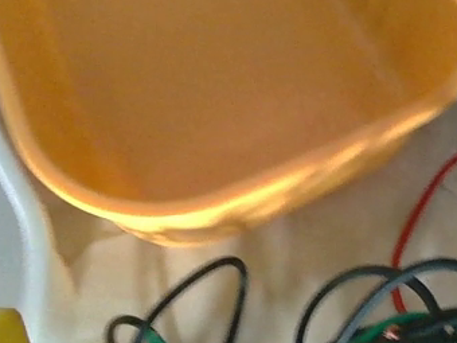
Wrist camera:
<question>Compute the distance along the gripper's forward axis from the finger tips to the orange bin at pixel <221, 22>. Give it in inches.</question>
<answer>~7.5 inches</answer>
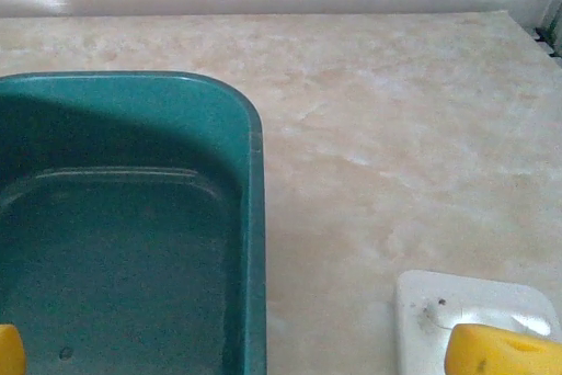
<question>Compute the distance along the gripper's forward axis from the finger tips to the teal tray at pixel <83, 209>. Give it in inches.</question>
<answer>~5.5 inches</answer>
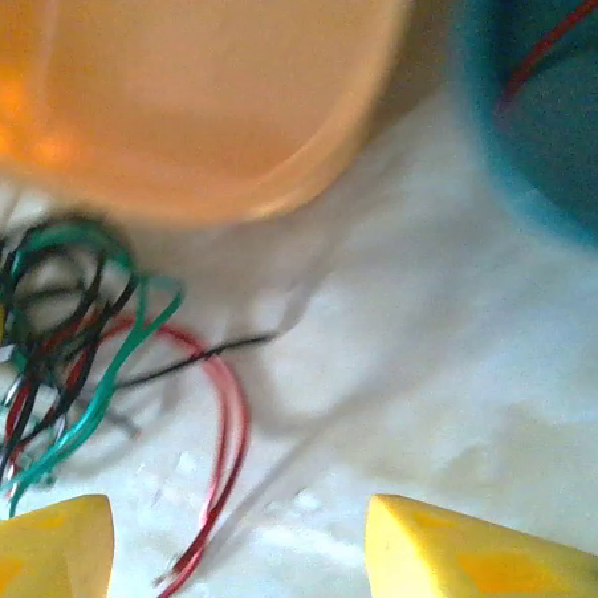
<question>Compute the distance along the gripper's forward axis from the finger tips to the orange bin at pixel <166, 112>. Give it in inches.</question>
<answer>~5.6 inches</answer>
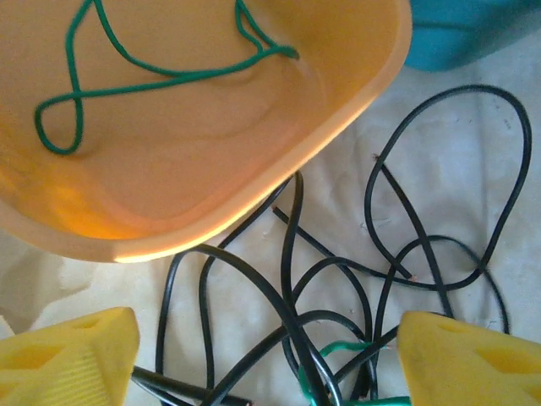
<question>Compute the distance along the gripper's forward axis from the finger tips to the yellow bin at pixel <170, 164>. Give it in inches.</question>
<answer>~3.2 inches</answer>
